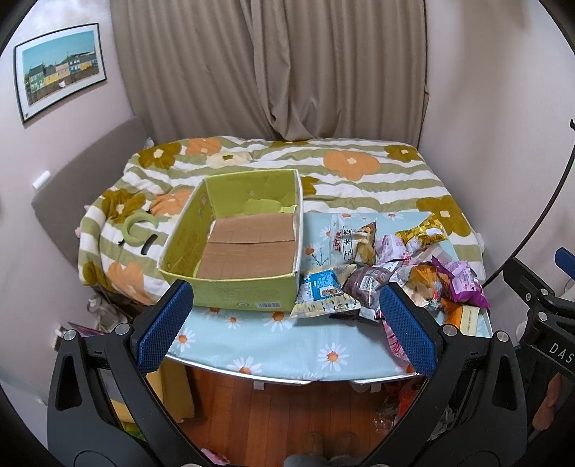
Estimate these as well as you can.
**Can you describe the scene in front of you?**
You are looking at a bed in a room with long closed curtains and a framed picture on the left wall. An open box sits on the bed beside a scattered group of colourful packs, with a flowered striped quilt and a daisy-print cloth underneath. Your dark gripper jaws are visible at the lower left and right.

**Estimate the camera's range to the flowered striped quilt seen at [323, 169].**
approx. 109.5 cm

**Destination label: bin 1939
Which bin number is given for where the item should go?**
Bin 1939

**Range to the daisy-print cloth seen at [273, 345]?**
approx. 34.2 cm

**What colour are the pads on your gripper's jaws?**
The pads are blue.

**distance from camera to the green cardboard box seen at [237, 298]?**
approx. 34.9 cm

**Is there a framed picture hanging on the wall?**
Yes, a framed picture is hanging on the wall.

